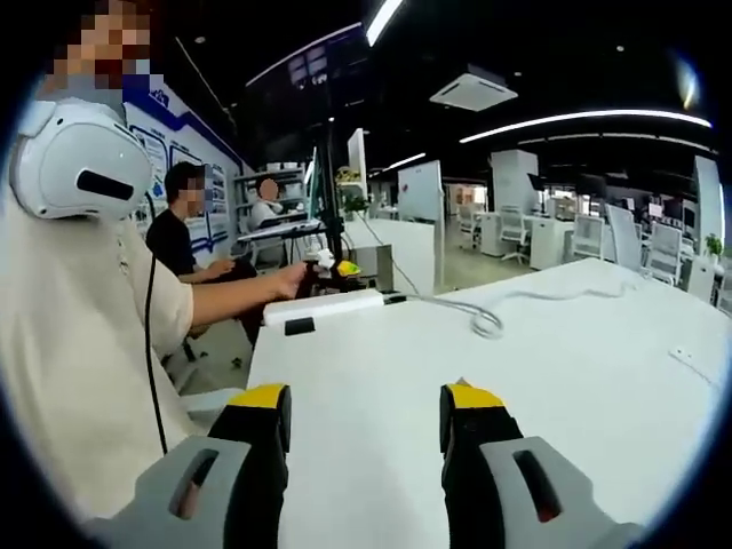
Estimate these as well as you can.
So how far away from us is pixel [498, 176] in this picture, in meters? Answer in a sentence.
The distance between the lens and pixel [498, 176] is 4.568 m.

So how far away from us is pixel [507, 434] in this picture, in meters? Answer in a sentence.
The distance between the lens and pixel [507, 434] is 0.062 m.

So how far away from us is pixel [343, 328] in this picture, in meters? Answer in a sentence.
The distance between the lens and pixel [343, 328] is 0.363 m.

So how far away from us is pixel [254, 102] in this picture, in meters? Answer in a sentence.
The distance between the lens and pixel [254, 102] is 0.740 m.

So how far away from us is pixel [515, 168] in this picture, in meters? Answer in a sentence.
The distance between the lens and pixel [515, 168] is 4.160 m.

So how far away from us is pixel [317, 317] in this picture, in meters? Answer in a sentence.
The distance between the lens and pixel [317, 317] is 0.408 m.

